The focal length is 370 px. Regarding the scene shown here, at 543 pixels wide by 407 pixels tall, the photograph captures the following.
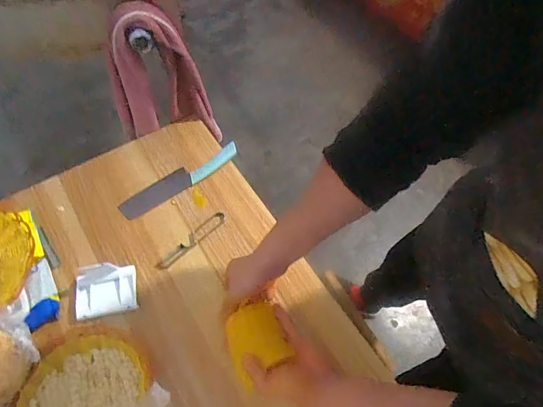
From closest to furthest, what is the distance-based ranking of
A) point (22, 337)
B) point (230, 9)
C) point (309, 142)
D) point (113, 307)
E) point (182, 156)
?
point (22, 337) < point (113, 307) < point (182, 156) < point (309, 142) < point (230, 9)

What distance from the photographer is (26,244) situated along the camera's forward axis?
62.5cm

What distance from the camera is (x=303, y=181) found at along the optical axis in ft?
5.632

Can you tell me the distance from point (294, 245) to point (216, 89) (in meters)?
1.450

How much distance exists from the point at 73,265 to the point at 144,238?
0.434ft

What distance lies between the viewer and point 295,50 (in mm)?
1907

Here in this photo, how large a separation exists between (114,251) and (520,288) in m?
0.622

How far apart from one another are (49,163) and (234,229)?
0.954 m

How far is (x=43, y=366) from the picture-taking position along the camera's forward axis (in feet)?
1.869

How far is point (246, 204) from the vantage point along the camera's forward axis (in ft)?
2.477

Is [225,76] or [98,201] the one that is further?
[225,76]

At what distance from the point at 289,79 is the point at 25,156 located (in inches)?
49.55

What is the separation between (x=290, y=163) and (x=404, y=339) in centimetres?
87.6

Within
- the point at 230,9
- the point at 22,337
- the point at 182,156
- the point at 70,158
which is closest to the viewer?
the point at 22,337

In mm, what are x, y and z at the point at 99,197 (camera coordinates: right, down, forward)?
(-343, -11, 736)

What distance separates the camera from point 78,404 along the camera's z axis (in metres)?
0.553

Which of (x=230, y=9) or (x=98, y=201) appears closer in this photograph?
(x=98, y=201)

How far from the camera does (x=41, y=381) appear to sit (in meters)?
0.569

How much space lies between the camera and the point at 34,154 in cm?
125.4

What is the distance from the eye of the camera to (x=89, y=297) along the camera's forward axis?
2.109ft

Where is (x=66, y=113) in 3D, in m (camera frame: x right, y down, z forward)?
(-0.657, -0.290, 1.180)

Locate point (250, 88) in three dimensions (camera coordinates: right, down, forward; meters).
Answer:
(-0.107, -0.585, 1.891)

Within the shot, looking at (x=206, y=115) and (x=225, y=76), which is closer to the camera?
(x=206, y=115)
